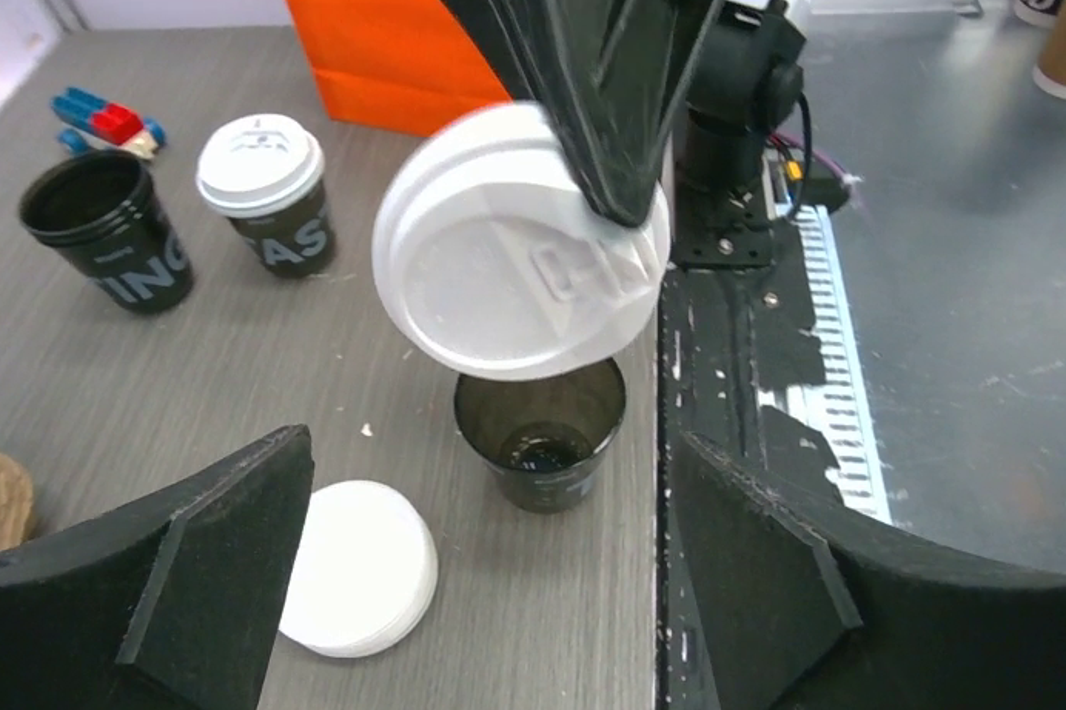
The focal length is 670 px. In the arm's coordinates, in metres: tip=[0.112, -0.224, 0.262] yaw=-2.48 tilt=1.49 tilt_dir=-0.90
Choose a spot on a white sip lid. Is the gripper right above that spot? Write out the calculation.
White sip lid: at (516, 281)
Going straight down, the gripper lands at: (546, 670)
Offset right in the image: about 0.006 m (as if seen from straight overhead; perspective puts the point's pixel left of the landing spot)
Offset up in the image: about 0.053 m
Image right, in the arm's axes = (cos(yaw), sin(yaw)) = (cos(-2.48), sin(-2.48)) = (-0.789, -0.614)
Image up, in the arm's axes = (-sin(yaw), cos(yaw)) = (0.614, -0.789)
Move = offset right * image right + offset up * image up = 0.006 * (-0.789, -0.614) + 0.053 * (0.614, -0.789) = (0.028, -0.046) m
Target = tip + move = (0.112, -0.224) + (0.028, -0.046) = (0.140, -0.270) m
Length of the move = sqrt(0.028^2 + (-0.046)^2) = 0.054 m
Lined up (within 0.02 m)? 0.054 >= 0.02, so no
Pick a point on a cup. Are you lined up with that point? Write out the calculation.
Cup: at (103, 250)
Going straight down, the gripper lands at: (546, 670)
Offset right in the image: about -0.289 m
Offset up in the image: about 0.253 m
Image right, in the arm's axes = (cos(yaw), sin(yaw)) = (cos(-2.48), sin(-2.48)) = (-0.789, -0.614)
Image up, in the arm's axes = (-sin(yaw), cos(yaw)) = (0.614, -0.789)
Move = offset right * image right + offset up * image up = -0.289 * (-0.789, -0.614) + 0.253 * (0.614, -0.789) = (0.383, -0.022) m
Target = tip + move = (0.112, -0.224) + (0.383, -0.022) = (0.495, -0.246) m
Length of the move = sqrt(0.383^2 + (-0.022)^2) = 0.384 m
Lined up (within 0.02 m)? 0.384 >= 0.02, so no
